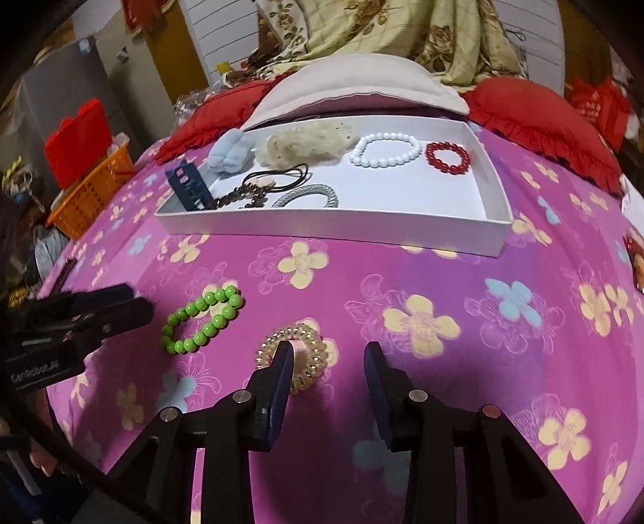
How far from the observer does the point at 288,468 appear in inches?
3.90

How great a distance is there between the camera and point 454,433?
0.204 ft

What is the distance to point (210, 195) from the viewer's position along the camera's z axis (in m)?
0.24

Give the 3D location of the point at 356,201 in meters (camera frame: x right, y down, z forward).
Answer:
(0.027, -0.074, 0.205)

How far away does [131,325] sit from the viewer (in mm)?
117

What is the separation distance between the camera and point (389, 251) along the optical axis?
0.546 ft

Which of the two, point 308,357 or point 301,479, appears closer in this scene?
point 301,479

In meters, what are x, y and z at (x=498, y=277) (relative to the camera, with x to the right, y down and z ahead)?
(0.115, -0.006, 0.135)

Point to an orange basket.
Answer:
(91,194)

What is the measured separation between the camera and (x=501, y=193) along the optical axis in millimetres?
138

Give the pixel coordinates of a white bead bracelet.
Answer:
[384, 150]

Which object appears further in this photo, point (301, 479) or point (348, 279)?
point (348, 279)

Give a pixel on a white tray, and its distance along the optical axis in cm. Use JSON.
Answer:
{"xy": [330, 228], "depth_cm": 17.3}

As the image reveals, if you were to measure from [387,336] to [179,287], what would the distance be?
0.571ft

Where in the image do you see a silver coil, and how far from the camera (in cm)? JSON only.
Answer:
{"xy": [308, 196], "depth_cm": 22.2}

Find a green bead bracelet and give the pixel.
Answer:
[203,321]

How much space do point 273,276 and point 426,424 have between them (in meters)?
0.14

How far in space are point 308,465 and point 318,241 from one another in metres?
0.15

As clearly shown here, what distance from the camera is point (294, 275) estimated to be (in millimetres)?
171

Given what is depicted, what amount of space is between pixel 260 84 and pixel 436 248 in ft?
1.93

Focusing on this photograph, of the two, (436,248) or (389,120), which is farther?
(389,120)

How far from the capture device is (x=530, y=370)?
0.10 meters

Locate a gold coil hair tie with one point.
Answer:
(311, 356)
